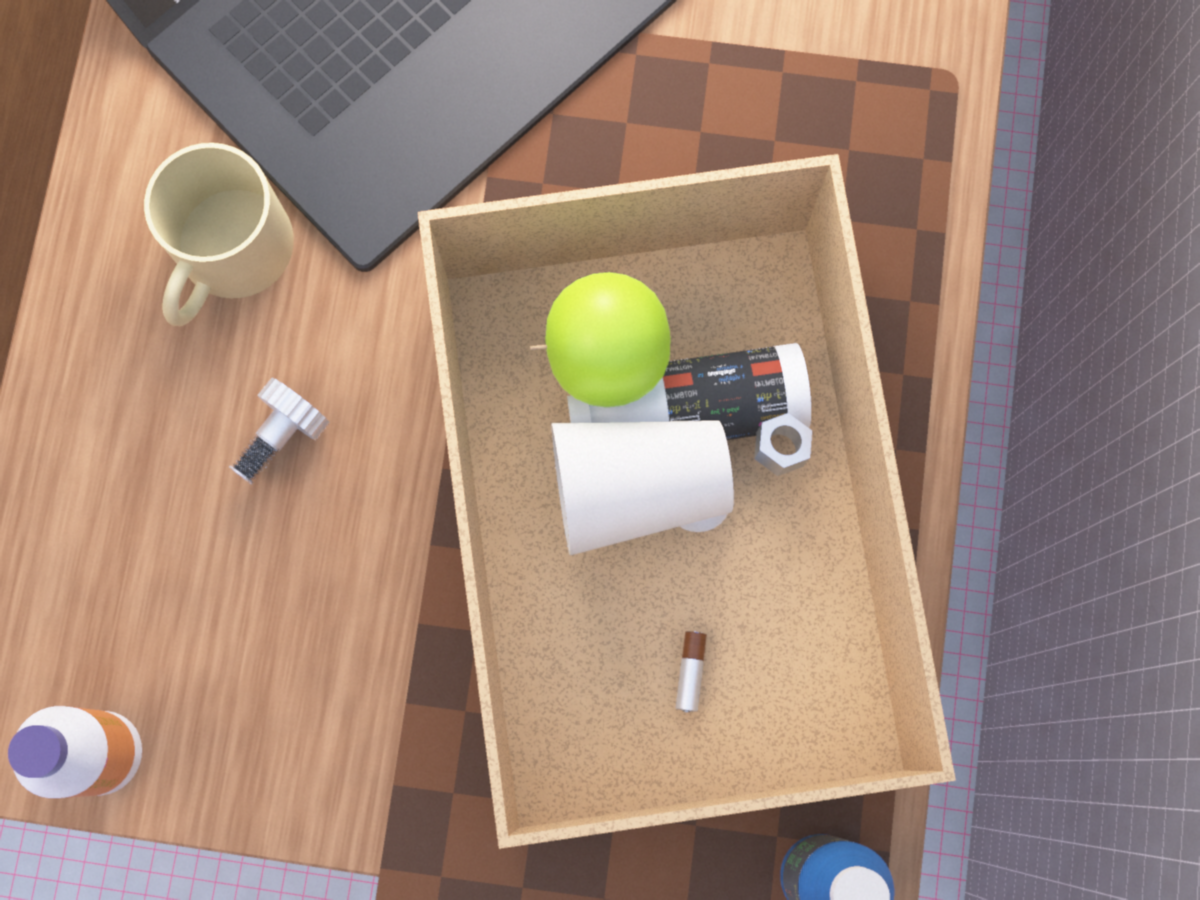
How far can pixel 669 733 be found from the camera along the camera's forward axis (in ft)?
3.227

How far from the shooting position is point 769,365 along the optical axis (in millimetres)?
977

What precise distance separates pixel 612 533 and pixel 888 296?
276 mm

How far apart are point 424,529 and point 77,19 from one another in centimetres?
70.7

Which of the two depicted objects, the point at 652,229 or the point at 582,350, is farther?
the point at 652,229

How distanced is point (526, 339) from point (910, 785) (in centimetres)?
38.9

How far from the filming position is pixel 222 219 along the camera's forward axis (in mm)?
1057

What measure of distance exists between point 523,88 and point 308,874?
1081 mm

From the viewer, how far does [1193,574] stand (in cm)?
120.5

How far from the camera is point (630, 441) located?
3.004 ft

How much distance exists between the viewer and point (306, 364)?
3.411 feet

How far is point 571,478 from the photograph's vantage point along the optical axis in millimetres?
900

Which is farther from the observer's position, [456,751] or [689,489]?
[456,751]

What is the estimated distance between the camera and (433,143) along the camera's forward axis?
1.059 m

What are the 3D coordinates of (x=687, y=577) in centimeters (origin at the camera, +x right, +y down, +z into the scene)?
(5.7, 8.4, 100.4)

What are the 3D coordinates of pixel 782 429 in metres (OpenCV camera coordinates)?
(0.116, -0.013, 0.971)
